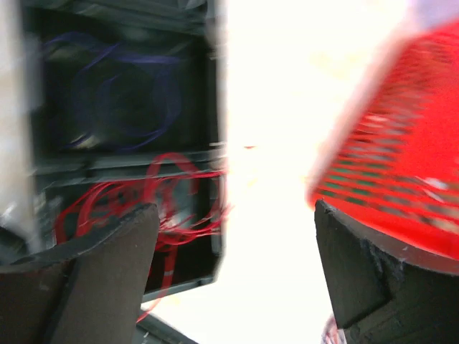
How deep is the basket at pixel (x=391, y=175) relative to the fingertips, in the gripper's pointing direction in cm? Round it. Number only.

14

Is the basket at pixel (x=391, y=175) left or right of the gripper, and by how much in cm? Round it. Number only. Positive means right.

20

